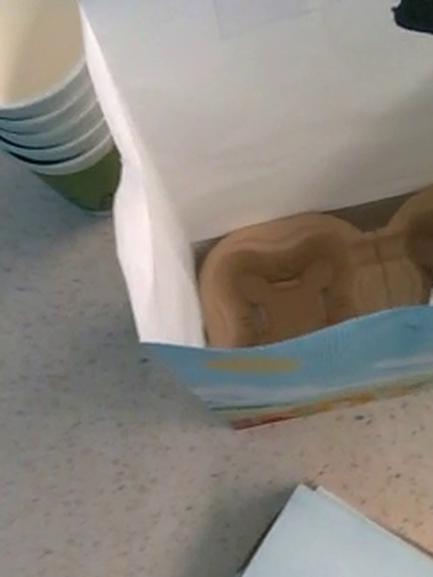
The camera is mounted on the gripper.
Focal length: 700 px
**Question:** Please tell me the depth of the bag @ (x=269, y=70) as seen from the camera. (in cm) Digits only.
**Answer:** 28.3

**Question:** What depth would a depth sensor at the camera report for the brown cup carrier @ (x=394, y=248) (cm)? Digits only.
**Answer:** 41.3

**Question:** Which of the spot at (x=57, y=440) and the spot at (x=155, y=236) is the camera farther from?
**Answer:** spot at (x=57, y=440)

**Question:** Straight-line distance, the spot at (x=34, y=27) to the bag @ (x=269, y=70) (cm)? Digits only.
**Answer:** 15.2

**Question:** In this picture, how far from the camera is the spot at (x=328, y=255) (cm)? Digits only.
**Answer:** 41.6

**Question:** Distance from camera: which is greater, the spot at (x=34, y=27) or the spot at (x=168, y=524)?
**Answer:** spot at (x=168, y=524)

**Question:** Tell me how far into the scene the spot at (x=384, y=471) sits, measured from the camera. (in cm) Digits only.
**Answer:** 42.0

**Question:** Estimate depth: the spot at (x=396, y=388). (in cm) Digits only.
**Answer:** 41.4

